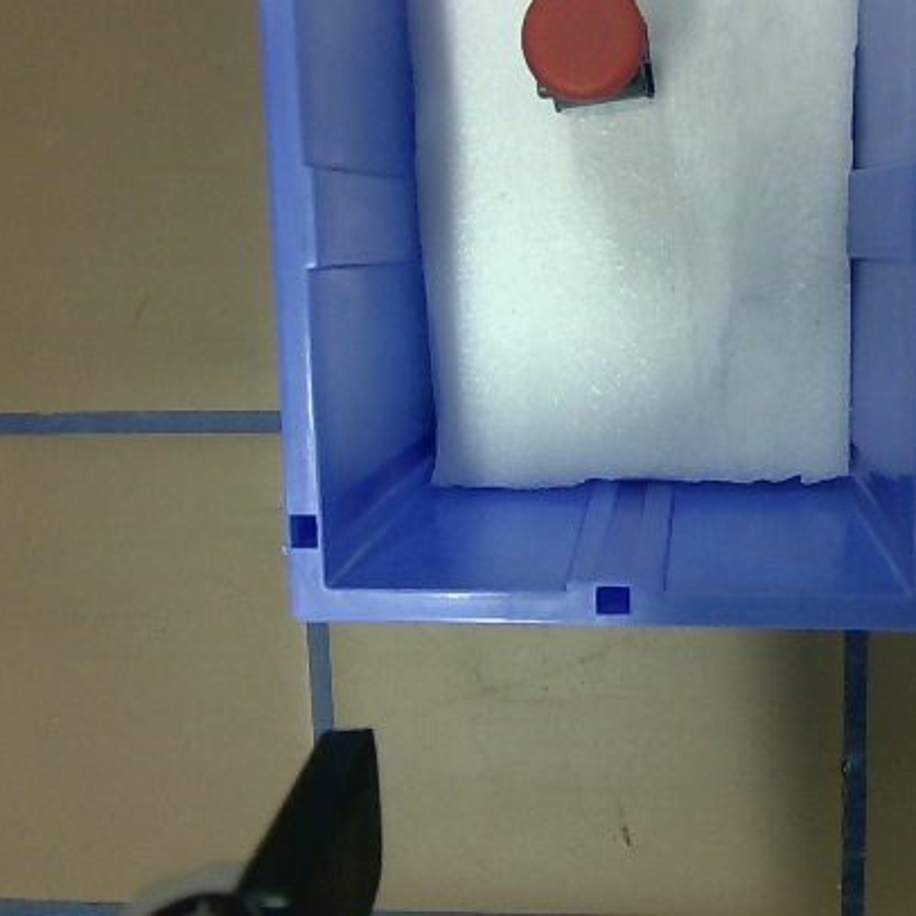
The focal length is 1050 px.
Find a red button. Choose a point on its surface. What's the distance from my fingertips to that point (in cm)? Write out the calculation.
Where the fingertips would meet: pixel (689, 753), depth ≈ 16.0 cm
Red button: pixel (585, 34), depth ≈ 32.1 cm
Forward = object depth − fingertip depth = 32.1 − 16.0 = 16.1 cm
Right of the fingertips ≈ -2.0 cm
Down from the fingertips ≈ -16.3 cm
Total distance = √(forward² + right² + down²) = √(16.1² + (-2.0)² + (-16.3)²) = 23.0 cm
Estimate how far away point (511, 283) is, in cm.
41.1
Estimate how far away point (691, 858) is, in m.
0.473
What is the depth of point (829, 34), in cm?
39.2
